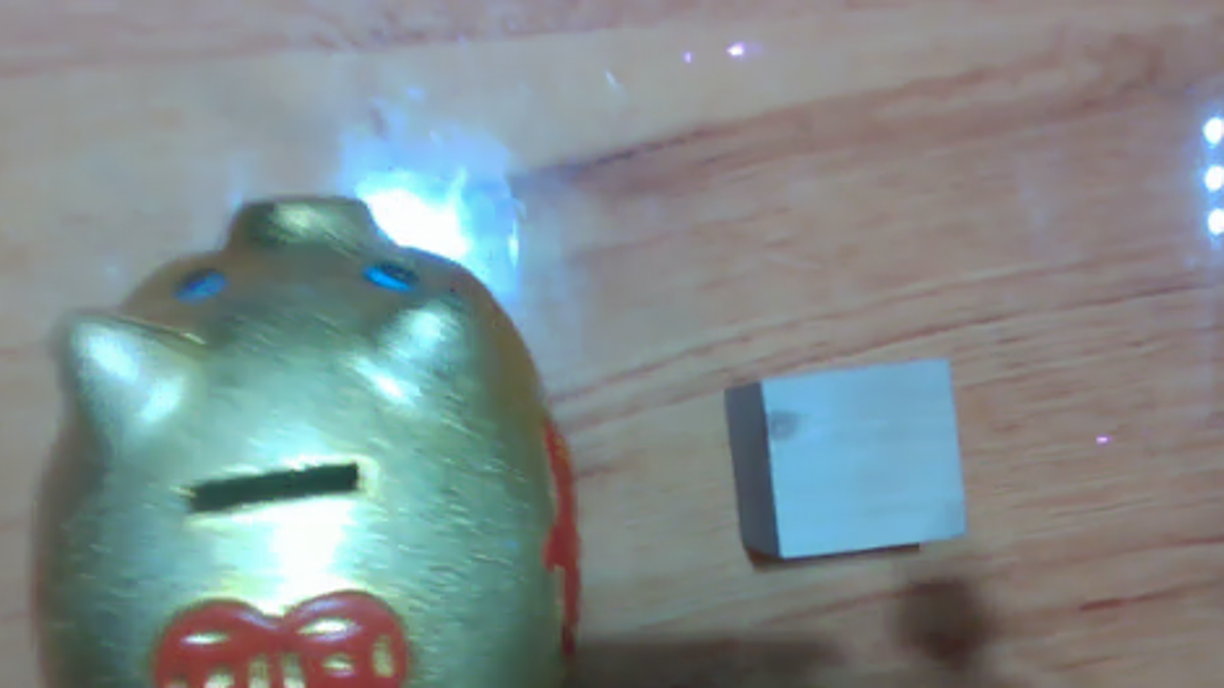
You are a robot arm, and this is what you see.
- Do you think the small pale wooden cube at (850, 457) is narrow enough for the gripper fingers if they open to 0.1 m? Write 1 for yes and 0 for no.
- 1
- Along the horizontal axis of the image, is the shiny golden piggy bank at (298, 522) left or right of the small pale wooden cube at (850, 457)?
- left
